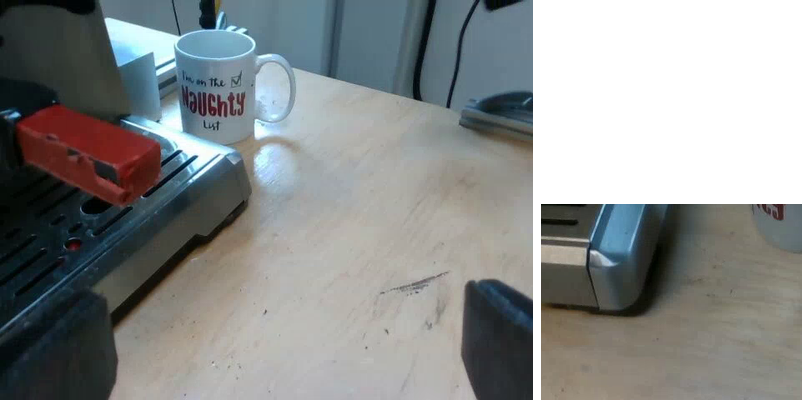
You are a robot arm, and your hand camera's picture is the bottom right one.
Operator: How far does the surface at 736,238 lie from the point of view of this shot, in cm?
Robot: 39 cm
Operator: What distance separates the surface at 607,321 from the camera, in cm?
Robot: 37 cm
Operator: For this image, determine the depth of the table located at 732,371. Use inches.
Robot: 13 in
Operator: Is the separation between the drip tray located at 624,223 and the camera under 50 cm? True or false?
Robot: true
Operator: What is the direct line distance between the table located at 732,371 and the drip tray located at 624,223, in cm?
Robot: 12 cm
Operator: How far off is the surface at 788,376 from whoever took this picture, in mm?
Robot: 321 mm
